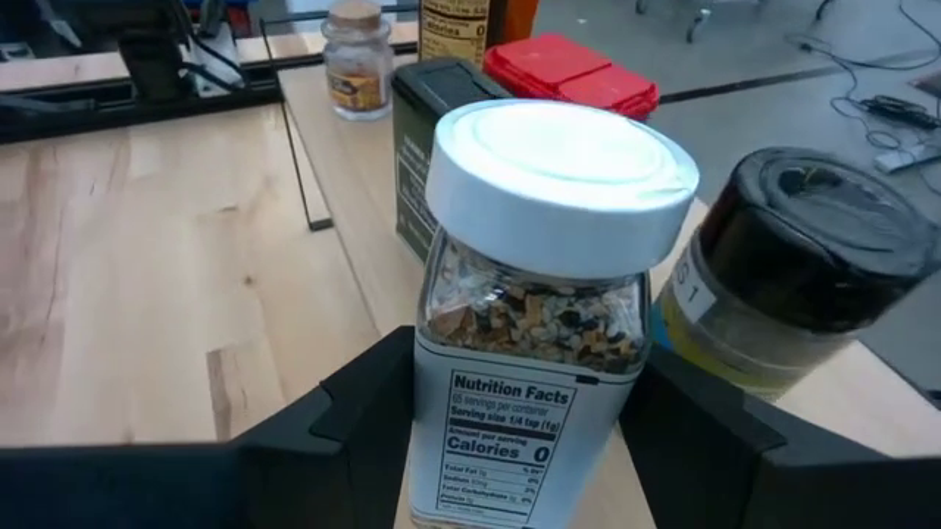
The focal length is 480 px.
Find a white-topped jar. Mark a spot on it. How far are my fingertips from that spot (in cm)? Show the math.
Where the fingertips would meet: at (518, 349), depth: about 10.9 cm
White-topped jar: at (560, 190), depth: about 6.8 cm
Ahead = object depth - fingertip depth = 6.8 - 10.9 = -4.1 cm
Right of the fingertips: about 0.2 cm
Down from the fingertips: about -3.0 cm
Distance = sqrt(ahead^2 + right^2 + down^2) = sqrt((-4.1)^2 + 0.2^2 + (-3.0)^2) = 5.1 cm
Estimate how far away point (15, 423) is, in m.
0.302
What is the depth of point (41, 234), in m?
0.408
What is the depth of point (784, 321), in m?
0.107
